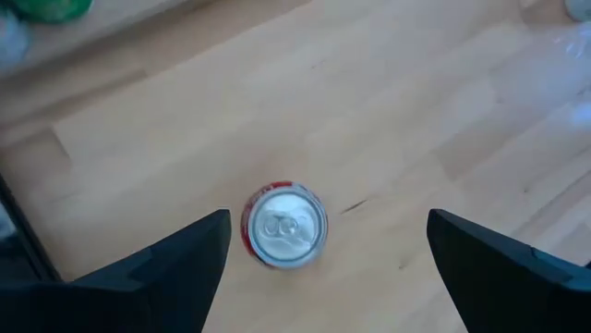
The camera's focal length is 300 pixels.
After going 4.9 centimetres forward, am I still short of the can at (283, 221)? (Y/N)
Y.

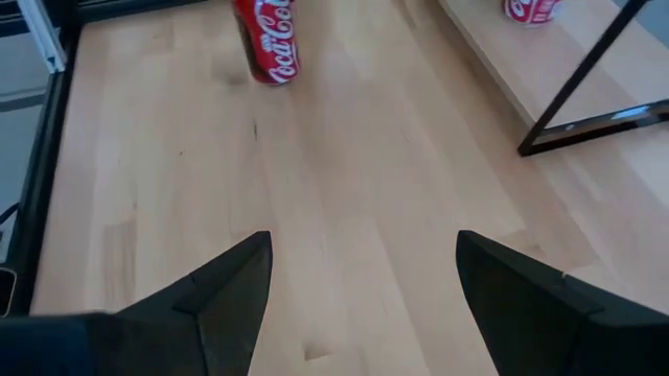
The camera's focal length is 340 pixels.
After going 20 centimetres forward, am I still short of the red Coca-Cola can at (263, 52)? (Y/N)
Y.

